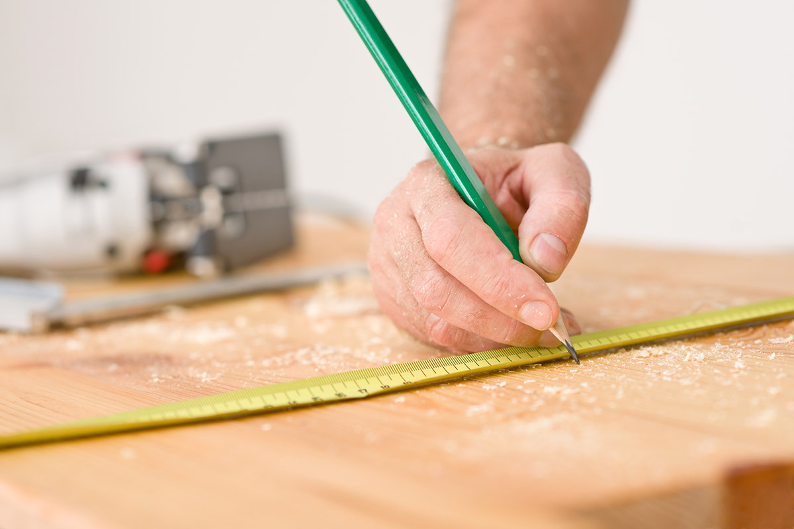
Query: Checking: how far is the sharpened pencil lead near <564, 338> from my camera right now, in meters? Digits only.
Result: 0.386
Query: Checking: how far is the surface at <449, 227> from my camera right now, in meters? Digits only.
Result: 0.390
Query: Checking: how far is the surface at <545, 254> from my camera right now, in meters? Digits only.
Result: 0.387
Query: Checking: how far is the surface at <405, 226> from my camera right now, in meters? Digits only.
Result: 0.416
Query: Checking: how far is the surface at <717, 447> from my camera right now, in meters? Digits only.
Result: 0.314
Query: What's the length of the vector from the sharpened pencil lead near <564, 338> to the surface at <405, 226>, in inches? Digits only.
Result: 3.2
